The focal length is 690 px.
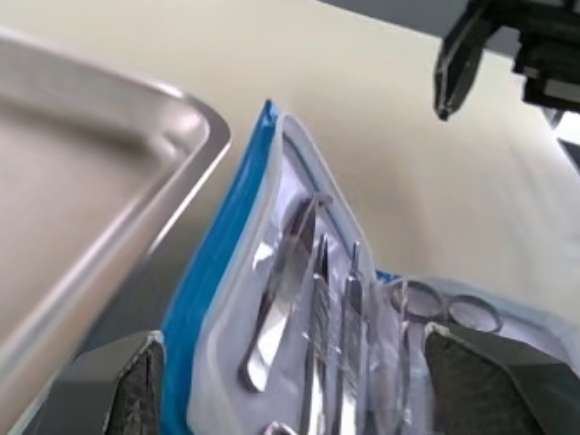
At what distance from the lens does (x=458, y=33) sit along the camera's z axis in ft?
0.885

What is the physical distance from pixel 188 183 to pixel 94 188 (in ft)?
0.168

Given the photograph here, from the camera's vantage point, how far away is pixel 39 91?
354 mm

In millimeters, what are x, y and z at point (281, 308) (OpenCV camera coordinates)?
(-3, 27, 199)

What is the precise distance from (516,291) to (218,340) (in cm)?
20.4

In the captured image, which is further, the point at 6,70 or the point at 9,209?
the point at 6,70

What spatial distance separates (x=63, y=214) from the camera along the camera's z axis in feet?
0.915

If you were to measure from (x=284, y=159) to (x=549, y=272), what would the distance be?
174 mm

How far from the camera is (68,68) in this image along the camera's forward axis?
350 millimetres

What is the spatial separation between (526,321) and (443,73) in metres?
0.112

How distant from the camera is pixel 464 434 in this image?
0.282 ft

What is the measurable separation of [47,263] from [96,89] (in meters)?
0.131

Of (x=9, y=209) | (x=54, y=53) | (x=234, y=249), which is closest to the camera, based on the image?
(x=234, y=249)

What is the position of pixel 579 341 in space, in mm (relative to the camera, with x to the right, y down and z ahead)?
(121, 53, 291)

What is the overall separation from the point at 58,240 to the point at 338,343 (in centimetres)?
11.9

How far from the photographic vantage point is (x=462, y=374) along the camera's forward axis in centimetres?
8.7

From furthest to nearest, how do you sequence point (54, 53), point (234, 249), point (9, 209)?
1. point (54, 53)
2. point (9, 209)
3. point (234, 249)

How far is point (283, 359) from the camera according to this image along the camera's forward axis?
0.189 metres

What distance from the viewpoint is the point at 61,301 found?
9.11 inches

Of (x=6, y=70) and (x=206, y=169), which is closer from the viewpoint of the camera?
(x=206, y=169)

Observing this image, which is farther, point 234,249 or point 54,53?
point 54,53

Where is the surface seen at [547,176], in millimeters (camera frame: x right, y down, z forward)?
(167, -26, 461)

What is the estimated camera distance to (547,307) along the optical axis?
1.030 ft
